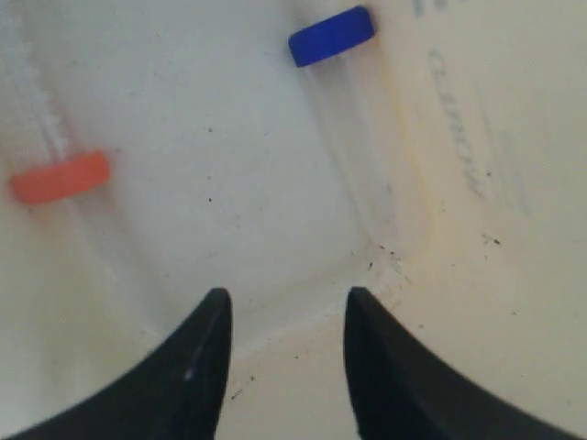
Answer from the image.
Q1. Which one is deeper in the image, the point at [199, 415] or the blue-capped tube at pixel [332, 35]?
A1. The blue-capped tube at pixel [332, 35]

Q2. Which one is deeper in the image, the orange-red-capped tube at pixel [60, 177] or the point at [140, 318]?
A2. The point at [140, 318]

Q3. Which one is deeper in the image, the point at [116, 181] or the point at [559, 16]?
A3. The point at [116, 181]

